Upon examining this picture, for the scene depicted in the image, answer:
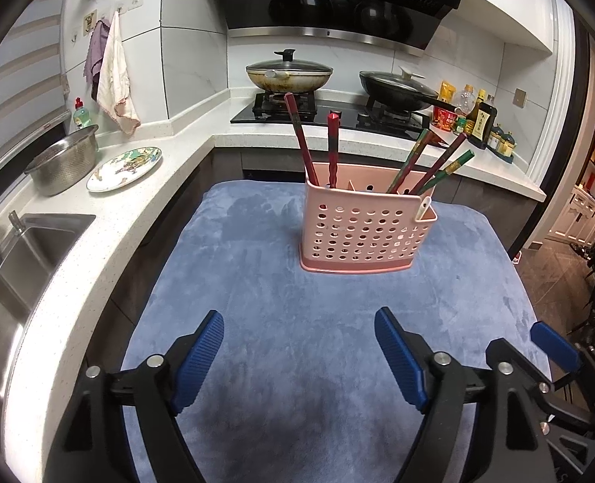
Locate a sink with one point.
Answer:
[30,245]

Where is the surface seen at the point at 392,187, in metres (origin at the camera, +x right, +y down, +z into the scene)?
(0.129, -0.073, 0.304)

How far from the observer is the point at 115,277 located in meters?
0.282

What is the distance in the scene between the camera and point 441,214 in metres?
0.477

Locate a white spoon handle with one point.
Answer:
(424,208)

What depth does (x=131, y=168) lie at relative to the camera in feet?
1.458

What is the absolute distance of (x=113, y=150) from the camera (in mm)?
566

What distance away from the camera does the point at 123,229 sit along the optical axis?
1.021ft

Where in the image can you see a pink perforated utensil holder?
(365, 230)

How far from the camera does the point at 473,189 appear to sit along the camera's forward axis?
668mm

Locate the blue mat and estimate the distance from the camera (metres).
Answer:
[297, 344], 0.274 metres

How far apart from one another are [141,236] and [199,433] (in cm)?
31.9

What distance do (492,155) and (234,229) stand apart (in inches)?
44.18

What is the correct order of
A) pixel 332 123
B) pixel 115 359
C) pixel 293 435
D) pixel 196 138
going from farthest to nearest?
pixel 196 138
pixel 115 359
pixel 293 435
pixel 332 123

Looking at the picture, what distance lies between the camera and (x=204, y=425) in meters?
0.193

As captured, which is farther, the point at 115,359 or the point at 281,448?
the point at 115,359

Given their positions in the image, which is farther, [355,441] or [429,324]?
[429,324]

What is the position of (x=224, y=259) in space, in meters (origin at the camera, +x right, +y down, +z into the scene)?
(-0.114, 0.028, 0.361)

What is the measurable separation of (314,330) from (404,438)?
0.183 metres

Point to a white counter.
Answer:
(81,258)

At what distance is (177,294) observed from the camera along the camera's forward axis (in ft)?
1.019

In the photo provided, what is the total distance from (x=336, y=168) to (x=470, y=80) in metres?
1.314
